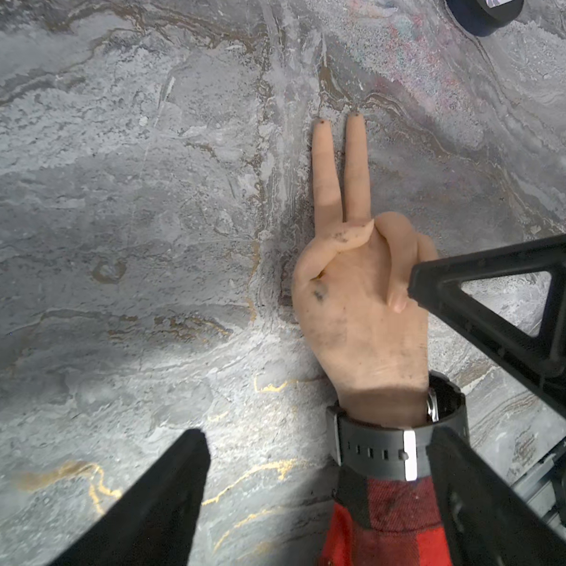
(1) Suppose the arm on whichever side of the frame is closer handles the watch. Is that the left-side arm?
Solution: no
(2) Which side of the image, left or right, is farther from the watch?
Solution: left
